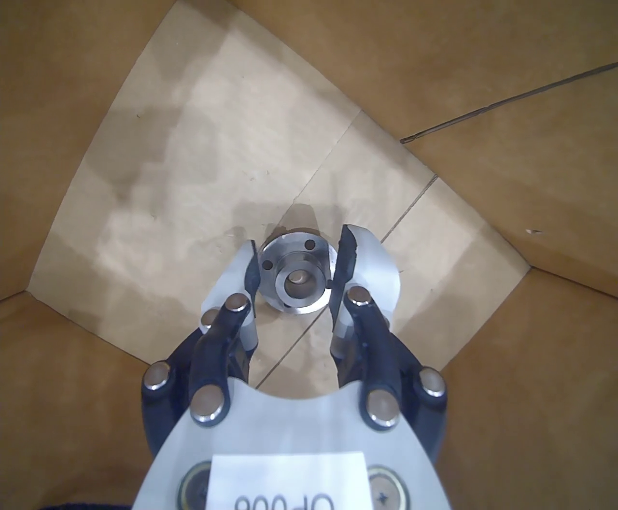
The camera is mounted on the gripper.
The single box @ (160, 202) sits 13.7 cm from the camera.
Between the spot at pixel (301, 304) and the spot at pixel (360, 99), the one closer to the camera is the spot at pixel (360, 99).
Between the spot at pixel (360, 71) and the spot at pixel (264, 78), the lens is nearest to the spot at pixel (360, 71).
The camera depth at the spot at pixel (492, 446) is 11.9 cm.
The spot at pixel (77, 447) is at a depth of 10.0 cm.
Relative to the camera, the spot at pixel (168, 57) sits at a depth of 11.5 cm.
The direct distance between the spot at pixel (168, 57) and the single box @ (160, 202) works out to 7.8 cm.
Going straight from the spot at pixel (77, 447) to the spot at pixel (301, 304) covers 13.0 cm.
